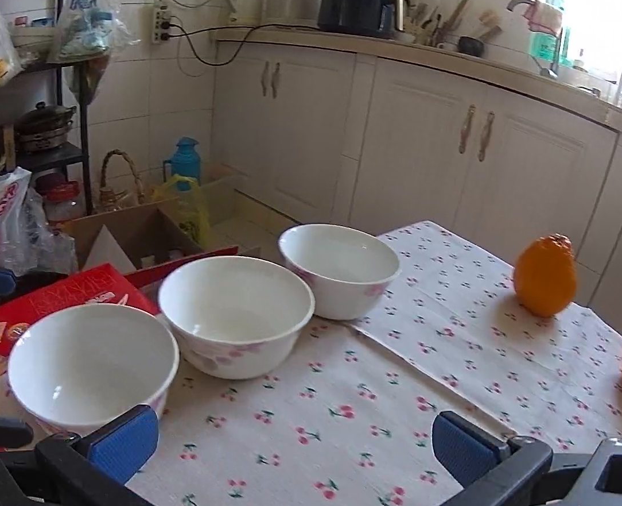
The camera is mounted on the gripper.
Question: depth of the surface at (191, 378)
[centimetres]
Answer: 29.3 centimeters

Question: How far away does the surface at (399, 325) sit from the point where this was shot? [centimetres]
Answer: 38.9 centimeters

Question: How far is the surface at (477, 247) from the surface at (95, 201)? [centimetres]
Answer: 118.4 centimeters

Question: Which is farther from the spot the photo was taken from, the surface at (477, 247) or the surface at (171, 218)?
Answer: The surface at (171, 218)

Question: Need the farther of the surface at (163, 432) and the surface at (95, 201) from the camera.
Answer: The surface at (95, 201)

